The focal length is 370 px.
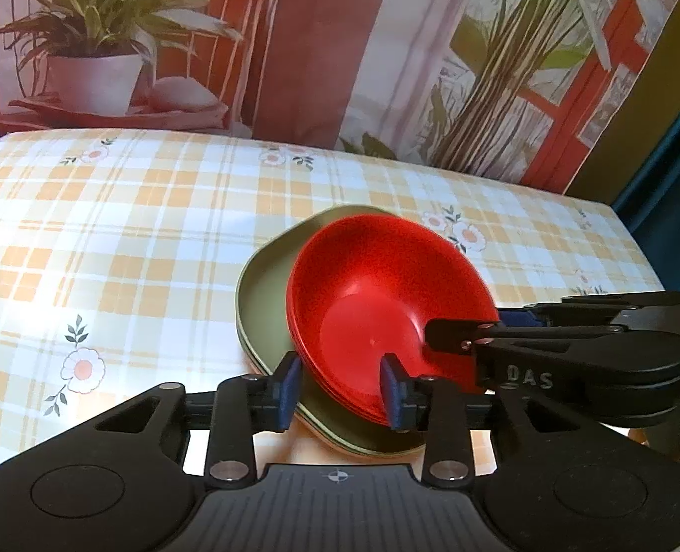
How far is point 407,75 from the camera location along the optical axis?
37.6cm

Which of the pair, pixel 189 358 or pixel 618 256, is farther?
pixel 618 256

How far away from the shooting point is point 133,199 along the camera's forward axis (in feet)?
0.859

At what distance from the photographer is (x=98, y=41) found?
0.940 feet

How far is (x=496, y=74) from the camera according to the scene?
36.7 centimetres

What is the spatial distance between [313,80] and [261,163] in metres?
0.137

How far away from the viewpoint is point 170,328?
0.208 meters

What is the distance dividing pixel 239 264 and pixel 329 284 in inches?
3.47

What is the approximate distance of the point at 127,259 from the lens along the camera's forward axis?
22.8cm

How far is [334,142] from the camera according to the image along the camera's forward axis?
17.72 inches

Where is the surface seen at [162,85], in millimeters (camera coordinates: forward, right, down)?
(352, -203, -218)

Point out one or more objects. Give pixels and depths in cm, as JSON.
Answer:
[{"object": "potted plant", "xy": [96, 60], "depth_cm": 30.4}, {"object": "table", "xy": [96, 245], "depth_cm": 22.7}]

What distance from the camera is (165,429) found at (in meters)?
0.071

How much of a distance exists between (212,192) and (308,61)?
0.194 meters

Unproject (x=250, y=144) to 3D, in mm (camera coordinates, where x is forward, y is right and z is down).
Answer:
(350, -89, -131)

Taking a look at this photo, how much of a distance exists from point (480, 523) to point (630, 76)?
0.570 meters

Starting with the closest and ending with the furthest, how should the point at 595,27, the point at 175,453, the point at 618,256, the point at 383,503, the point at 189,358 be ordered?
the point at 383,503
the point at 175,453
the point at 189,358
the point at 595,27
the point at 618,256

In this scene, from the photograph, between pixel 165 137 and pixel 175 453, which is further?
pixel 165 137
